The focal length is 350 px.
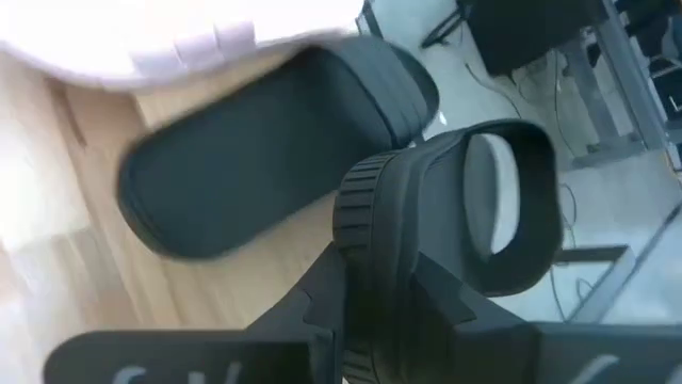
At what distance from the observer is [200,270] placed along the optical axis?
8.08 inches

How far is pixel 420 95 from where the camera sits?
0.889 ft

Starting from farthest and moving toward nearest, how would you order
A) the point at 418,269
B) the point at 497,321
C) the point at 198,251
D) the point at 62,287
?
the point at 62,287 > the point at 198,251 > the point at 418,269 > the point at 497,321

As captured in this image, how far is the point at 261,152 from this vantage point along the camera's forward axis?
21.1 centimetres

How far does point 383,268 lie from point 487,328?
3.4cm

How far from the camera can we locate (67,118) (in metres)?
0.220

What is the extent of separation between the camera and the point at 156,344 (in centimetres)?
3.5

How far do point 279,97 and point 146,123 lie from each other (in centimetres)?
8.1

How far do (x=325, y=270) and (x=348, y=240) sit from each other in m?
0.018

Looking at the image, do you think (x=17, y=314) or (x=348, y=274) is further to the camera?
(x=17, y=314)

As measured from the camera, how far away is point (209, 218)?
185 millimetres

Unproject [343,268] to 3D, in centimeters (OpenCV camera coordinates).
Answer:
(0.1, 1.8, 8.6)

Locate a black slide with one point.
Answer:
[427,213]

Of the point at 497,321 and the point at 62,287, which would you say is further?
the point at 62,287

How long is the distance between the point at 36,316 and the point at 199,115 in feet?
0.474

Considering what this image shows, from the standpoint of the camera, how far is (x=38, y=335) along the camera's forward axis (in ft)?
0.627

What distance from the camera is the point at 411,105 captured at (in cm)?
25.4

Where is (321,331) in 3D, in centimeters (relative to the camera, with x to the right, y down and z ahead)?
(-0.3, 2.2, 5.6)
